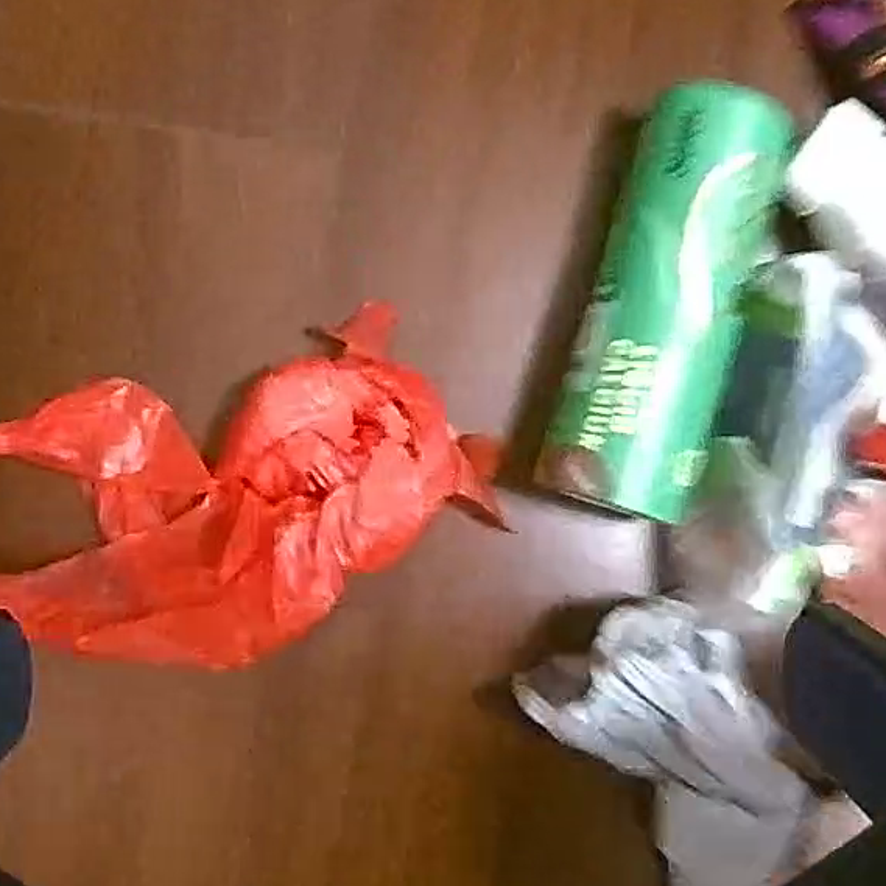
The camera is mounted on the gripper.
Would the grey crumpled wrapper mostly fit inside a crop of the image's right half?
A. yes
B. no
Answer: A
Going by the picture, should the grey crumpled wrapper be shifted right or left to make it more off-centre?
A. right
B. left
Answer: A
